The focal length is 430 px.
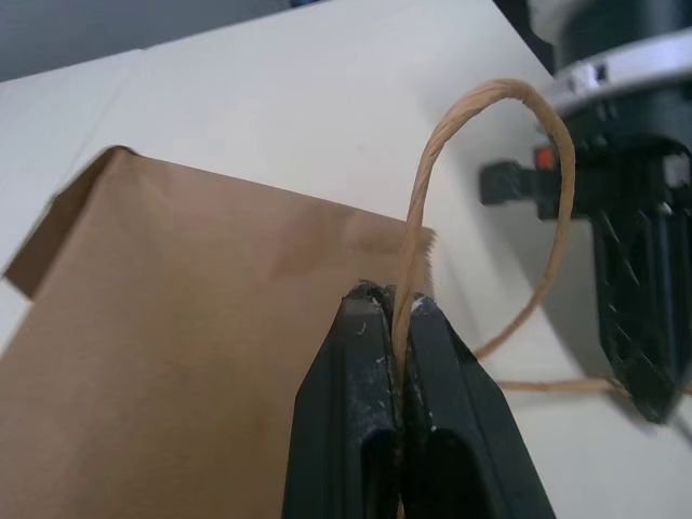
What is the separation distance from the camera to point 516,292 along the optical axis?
18.9cm

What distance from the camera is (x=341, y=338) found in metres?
0.07

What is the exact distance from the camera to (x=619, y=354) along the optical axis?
14.6 cm

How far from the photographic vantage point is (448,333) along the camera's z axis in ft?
0.23

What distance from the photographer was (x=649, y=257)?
129 mm

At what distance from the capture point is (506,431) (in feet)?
0.19

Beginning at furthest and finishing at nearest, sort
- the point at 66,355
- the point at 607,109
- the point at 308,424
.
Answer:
the point at 607,109 > the point at 66,355 > the point at 308,424

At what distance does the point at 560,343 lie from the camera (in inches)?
6.58

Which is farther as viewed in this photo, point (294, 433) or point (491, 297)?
point (491, 297)

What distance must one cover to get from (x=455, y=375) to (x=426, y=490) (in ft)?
0.05

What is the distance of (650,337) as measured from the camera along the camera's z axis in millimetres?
134

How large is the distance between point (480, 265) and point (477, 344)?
1.69 inches

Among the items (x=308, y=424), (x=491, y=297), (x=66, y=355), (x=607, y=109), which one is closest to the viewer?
(x=308, y=424)

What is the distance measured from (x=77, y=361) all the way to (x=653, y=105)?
17.4 centimetres

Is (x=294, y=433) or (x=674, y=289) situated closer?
(x=294, y=433)

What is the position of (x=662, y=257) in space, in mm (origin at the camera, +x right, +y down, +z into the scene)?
(93, -1, 126)

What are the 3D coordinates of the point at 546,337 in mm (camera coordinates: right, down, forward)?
(79, 30, 170)

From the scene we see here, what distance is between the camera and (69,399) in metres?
0.10

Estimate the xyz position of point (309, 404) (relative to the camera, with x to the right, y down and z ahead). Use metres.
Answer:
(-0.006, 0.021, 0.062)

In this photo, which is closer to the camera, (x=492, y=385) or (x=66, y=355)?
(x=492, y=385)

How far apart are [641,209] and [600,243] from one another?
1.9 centimetres
